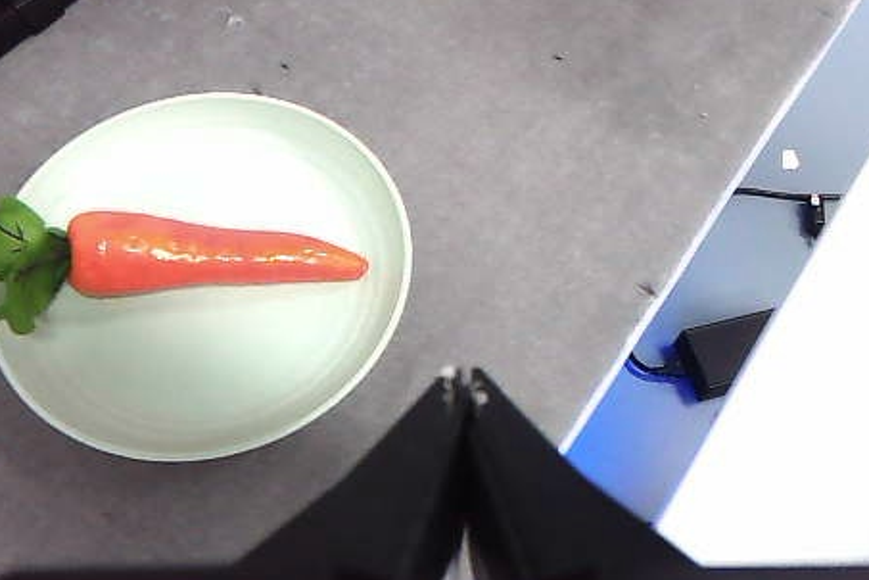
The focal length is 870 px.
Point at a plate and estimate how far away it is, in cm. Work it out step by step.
Pixel: (204, 373)
Opposite edges: (162, 460), (248, 96)
Apparent span = sqrt((248 - 162)^2 + (460 - 96)^2) = 374 px
Physical span: about 19.3 cm
Depth = focal length * physical span / apparent span = 870 * 19.3 / 374 = 44.9 cm
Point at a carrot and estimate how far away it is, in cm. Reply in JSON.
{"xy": [114, 254], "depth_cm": 40.3}
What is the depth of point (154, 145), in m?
0.462
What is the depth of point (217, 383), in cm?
41.5
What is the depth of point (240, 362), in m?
0.420
